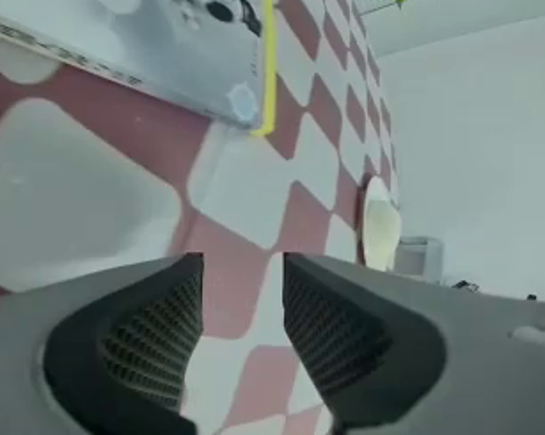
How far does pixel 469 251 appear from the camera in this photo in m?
2.298

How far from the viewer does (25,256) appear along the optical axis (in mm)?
85

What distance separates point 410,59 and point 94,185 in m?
2.501

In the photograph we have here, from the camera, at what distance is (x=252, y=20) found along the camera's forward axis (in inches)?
6.09

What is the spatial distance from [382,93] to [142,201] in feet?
2.000

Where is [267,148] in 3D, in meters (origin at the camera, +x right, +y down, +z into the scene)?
(-0.004, -0.052, 0.200)

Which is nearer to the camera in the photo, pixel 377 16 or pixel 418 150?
pixel 377 16

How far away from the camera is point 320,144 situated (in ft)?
0.899

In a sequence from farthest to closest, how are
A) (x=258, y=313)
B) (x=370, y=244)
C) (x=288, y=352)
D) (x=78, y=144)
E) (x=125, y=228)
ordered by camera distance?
(x=370, y=244)
(x=288, y=352)
(x=258, y=313)
(x=125, y=228)
(x=78, y=144)

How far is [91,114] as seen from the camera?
0.320 ft

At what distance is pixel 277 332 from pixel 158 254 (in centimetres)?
12.8

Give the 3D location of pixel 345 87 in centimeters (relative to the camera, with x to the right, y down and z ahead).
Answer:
(10.9, -18.1, 34.7)

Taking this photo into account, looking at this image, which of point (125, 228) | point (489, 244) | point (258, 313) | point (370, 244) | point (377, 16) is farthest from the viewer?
point (489, 244)

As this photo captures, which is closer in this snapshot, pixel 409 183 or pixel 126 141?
pixel 126 141

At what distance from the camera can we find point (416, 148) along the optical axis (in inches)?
86.65

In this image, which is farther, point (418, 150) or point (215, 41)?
point (418, 150)

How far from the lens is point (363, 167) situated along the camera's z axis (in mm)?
393

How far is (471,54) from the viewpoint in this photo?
1.592m

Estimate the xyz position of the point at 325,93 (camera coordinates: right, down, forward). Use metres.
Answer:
(0.066, -0.143, 0.288)

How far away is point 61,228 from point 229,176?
0.101 metres

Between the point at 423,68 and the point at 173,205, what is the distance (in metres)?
2.462

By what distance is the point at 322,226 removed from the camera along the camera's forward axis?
0.276 meters

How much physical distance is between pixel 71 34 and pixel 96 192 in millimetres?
70
